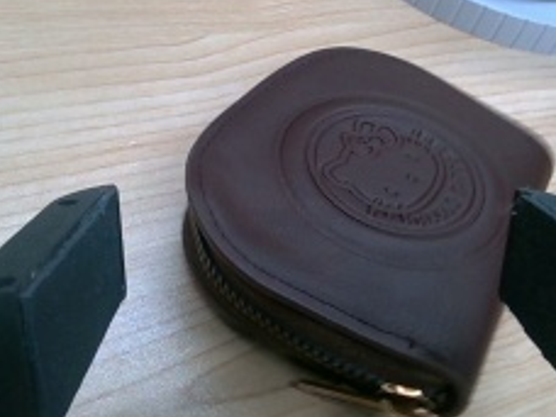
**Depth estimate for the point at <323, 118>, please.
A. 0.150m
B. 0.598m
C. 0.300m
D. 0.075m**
A

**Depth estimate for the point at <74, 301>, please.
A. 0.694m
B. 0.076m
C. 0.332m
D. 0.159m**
B

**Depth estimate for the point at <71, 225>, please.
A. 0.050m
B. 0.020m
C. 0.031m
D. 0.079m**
D

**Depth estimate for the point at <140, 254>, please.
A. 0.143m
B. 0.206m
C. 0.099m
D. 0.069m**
A

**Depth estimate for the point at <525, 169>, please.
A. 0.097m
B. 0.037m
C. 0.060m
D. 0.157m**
D

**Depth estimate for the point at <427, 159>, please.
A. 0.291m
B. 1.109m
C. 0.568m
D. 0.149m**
D

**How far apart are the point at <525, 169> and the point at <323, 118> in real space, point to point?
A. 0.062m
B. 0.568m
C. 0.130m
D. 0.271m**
A

